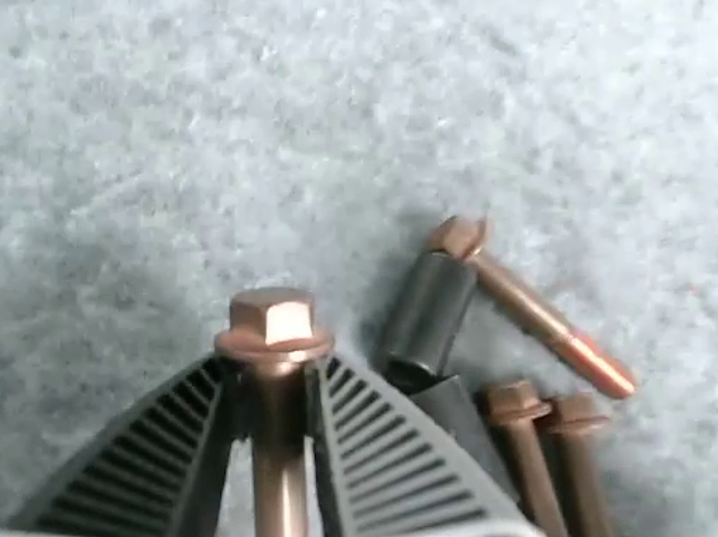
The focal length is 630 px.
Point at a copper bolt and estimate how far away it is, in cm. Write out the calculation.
Position in the image: (460, 236)
Edge pixels: (444, 223), (635, 384)
Size in the image = sqrt((635 - 444)**2 + (384 - 223)**2) = 250 px
Real size ~ 7.4 cm
Distance from the camera = focal length * real size / size in the image = 630 * 7.4 / 250 = 18.6 cm
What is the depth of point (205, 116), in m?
0.181
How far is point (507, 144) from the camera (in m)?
0.216
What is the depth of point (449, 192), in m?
0.199
